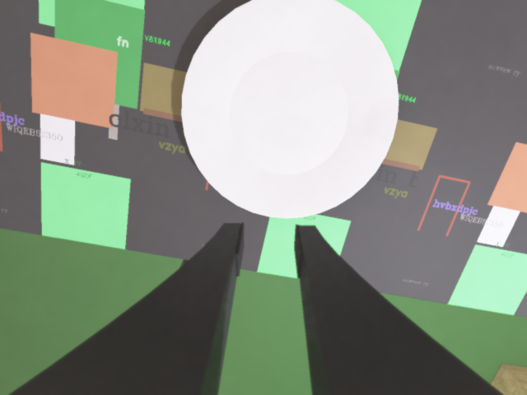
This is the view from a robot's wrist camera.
Input: For the plate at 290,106, what's the left/right correction for the gripper?
Output: For the plate: 2.0 cm to the right.
Input: Looking through the wrist camera, do I go up or down to face the plate head-on?
Output: It has to go up to point at the plate.
Input: Give the lateral move that would center the gripper on the spot at 128,175.
Output: That's 17.4 cm to the left.
Input: Relative to the gripper, is the spot at 349,200 on the left? Write 1 for yes and 0 for no.
Output: 0
Input: What's the distance to the spot at 349,200 from the camera position?
Output: The depth is 37.9 cm.
Input: Along the gripper's pointing direction, how far is the fingertip plane from the plate?
Output: Still 26.1 cm.
